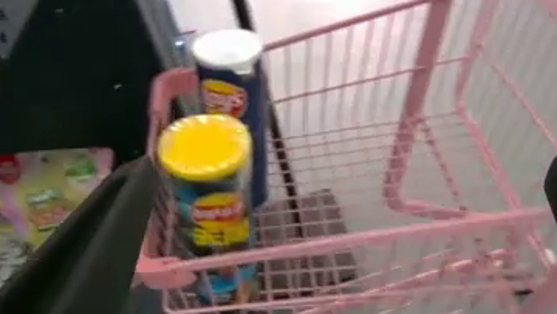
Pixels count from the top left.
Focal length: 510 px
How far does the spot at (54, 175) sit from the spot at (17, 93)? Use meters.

roughly 0.211 m

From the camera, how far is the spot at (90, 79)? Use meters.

The depth is 0.737 m.

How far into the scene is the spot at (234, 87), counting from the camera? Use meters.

About 0.494 m from the camera.

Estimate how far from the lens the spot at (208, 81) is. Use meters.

Somewhere near 0.498 m.

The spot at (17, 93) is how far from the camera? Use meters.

The camera is 0.743 m from the spot at (17, 93).

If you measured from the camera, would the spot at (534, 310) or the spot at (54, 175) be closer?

The spot at (534, 310) is nearer the lens.

